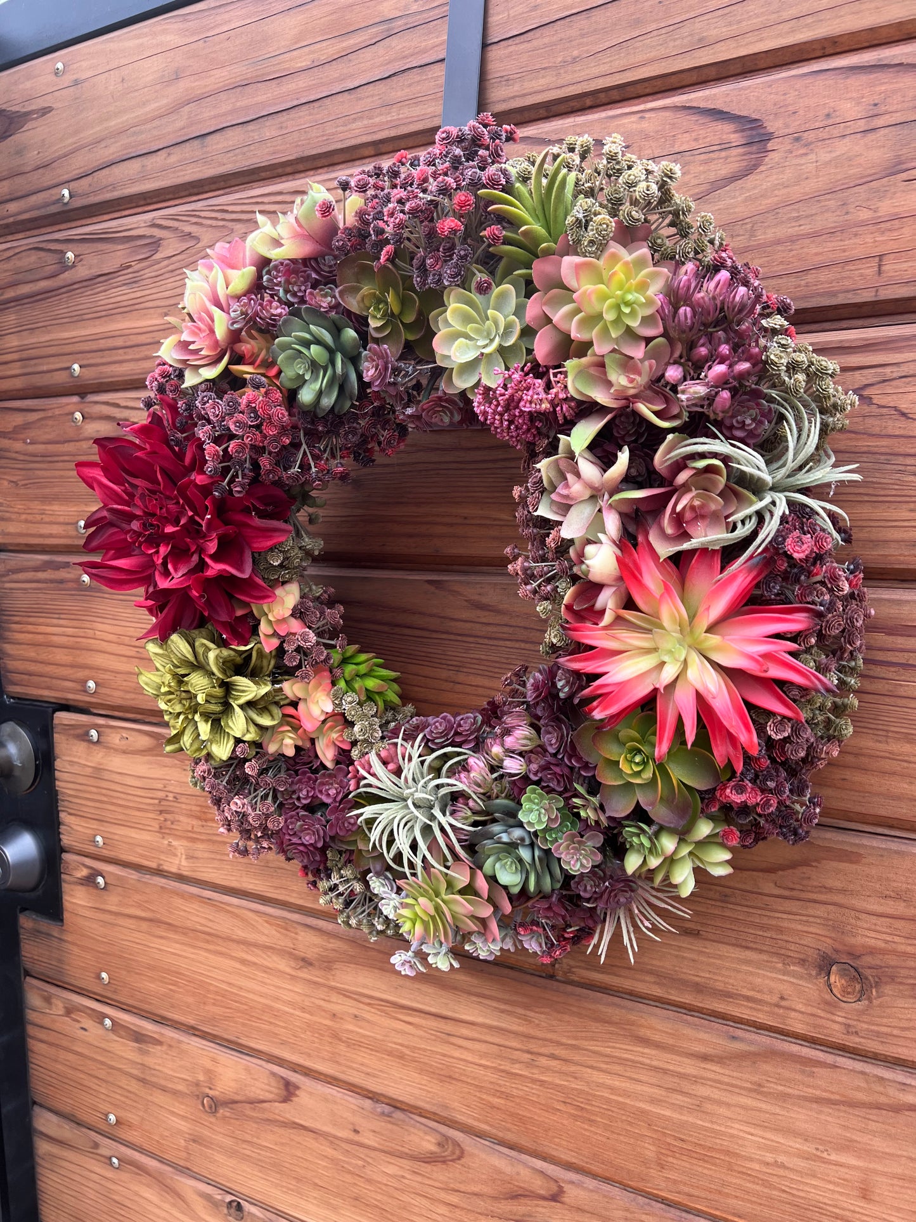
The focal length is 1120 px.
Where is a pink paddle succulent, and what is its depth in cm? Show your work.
Pixel: (694, 649)
Opposite edges: (572, 624), (831, 683)
Apparent size = √((831 - 572)² + (683 - 624)²) = 266 px
Actual size ≈ 16.6 cm
Depth = focal length × actual size / apparent size = 1120 × 16.6 / 266 = 69.9 cm
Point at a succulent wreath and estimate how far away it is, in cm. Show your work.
Pixel: (598, 548)
Opposite edges: (402, 156), (603, 951)
Apparent size = √((603 - 402)² + (951 - 156)²) = 820 px
Actual size ≈ 56.2 cm
Depth = focal length × actual size / apparent size = 1120 × 56.2 / 820 = 76.8 cm
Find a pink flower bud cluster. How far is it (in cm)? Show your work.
Pixel: (718, 346)
Opposite edges: (706, 270), (735, 439)
Apparent size = √((735 - 706)² + (439 - 270)²) = 171 px
Actual size ≈ 10.7 cm
Depth = focal length × actual size / apparent size = 1120 × 10.7 / 171 = 70.1 cm
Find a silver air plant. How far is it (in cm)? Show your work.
Pixel: (773, 473)
Opposite edges: (685, 549), (817, 429)
Apparent size = √((817 - 685)² + (549 - 429)²) = 178 px
Actual size ≈ 11.3 cm
Depth = focal length × actual size / apparent size = 1120 × 11.3 / 178 = 71.1 cm
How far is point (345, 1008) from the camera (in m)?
1.036
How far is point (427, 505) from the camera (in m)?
0.964
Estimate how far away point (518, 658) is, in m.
0.925
